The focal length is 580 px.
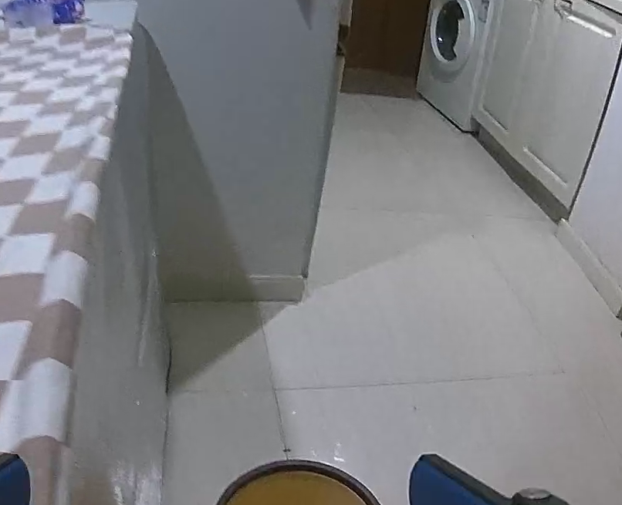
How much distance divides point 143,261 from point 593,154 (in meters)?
1.698

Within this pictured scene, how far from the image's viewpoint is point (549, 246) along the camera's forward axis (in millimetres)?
2018

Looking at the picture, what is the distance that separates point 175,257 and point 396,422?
65.4 cm

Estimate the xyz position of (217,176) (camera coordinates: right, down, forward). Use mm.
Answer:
(-208, -175, 1288)

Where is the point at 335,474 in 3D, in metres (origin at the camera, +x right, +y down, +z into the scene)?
(0.041, 0.318, 0.792)

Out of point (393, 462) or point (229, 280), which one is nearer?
point (393, 462)

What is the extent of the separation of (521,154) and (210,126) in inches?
63.24

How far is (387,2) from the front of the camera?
315.8 cm

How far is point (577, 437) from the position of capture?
50.04 inches

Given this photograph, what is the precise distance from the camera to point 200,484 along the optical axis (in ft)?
3.349

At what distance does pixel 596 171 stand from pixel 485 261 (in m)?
0.546

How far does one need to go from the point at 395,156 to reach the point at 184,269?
1.316 meters

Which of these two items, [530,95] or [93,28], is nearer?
[93,28]

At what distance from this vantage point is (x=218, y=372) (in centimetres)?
127.0

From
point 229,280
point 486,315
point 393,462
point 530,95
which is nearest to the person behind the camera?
point 393,462

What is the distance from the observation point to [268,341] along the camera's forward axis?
138.3cm

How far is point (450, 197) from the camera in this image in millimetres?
2199

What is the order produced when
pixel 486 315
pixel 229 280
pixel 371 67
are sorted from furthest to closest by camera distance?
pixel 371 67
pixel 486 315
pixel 229 280

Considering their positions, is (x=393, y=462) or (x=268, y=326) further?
(x=268, y=326)

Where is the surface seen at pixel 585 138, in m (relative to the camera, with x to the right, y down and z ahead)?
(1.014, -0.438, 1.925)

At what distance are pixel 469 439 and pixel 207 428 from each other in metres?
0.585

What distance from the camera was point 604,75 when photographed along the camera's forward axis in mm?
1788

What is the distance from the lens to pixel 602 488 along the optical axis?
1148 mm
